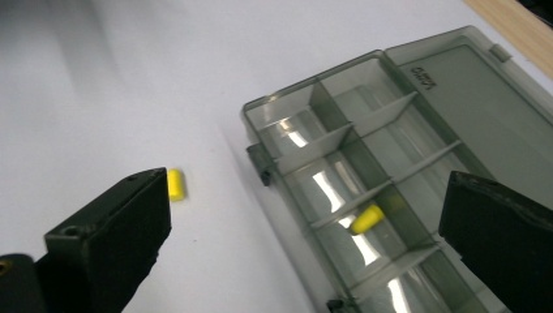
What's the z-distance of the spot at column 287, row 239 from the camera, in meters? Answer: Roughly 0.211 metres from the viewpoint.
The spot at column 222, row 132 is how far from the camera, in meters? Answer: 0.245 metres.
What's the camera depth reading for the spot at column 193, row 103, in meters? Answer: I'd say 0.256 metres.
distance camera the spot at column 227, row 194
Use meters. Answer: Estimated at 0.223 metres.
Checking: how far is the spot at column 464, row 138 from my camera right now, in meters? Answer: It's 0.249 metres away.
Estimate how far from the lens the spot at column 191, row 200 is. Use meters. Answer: About 0.220 metres.
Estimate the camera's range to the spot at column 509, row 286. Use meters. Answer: It's about 0.067 metres away.
